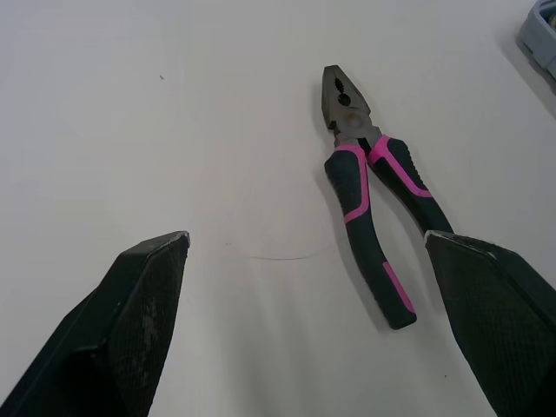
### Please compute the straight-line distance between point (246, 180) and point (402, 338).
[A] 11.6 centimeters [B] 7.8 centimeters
[A] 11.6 centimeters

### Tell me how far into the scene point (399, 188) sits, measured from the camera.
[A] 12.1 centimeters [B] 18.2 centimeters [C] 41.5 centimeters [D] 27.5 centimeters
[B] 18.2 centimeters

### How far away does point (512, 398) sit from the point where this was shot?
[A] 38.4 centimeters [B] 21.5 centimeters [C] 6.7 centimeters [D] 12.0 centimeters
[C] 6.7 centimeters

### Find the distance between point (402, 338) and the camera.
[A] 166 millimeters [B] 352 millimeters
[A] 166 millimeters

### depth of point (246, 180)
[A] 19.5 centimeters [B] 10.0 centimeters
[A] 19.5 centimeters

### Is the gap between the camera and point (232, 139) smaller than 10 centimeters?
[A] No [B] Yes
[A] No

